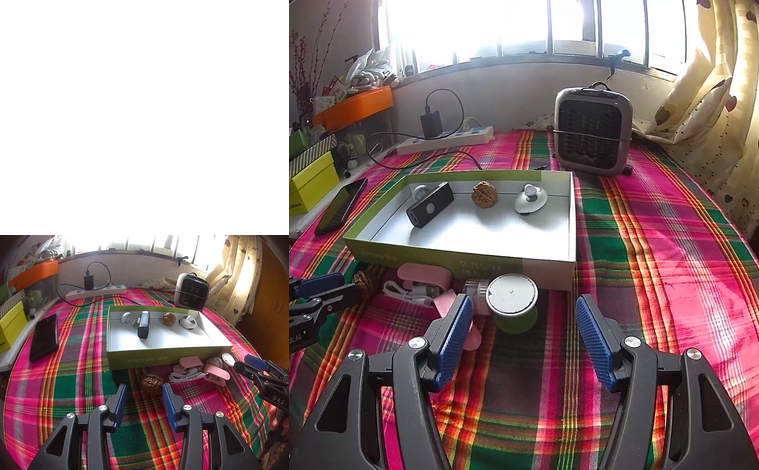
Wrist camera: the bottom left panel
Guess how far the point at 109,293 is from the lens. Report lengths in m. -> It's roughly 0.371 m from the lens.
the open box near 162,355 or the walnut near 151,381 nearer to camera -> The walnut is closer.
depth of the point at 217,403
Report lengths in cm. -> 13.2 cm or so.
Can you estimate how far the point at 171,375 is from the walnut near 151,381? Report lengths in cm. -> 3.6 cm
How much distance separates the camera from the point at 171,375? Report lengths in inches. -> It's 5.7 in away.
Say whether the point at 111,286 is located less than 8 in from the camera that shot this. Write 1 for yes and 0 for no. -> 0
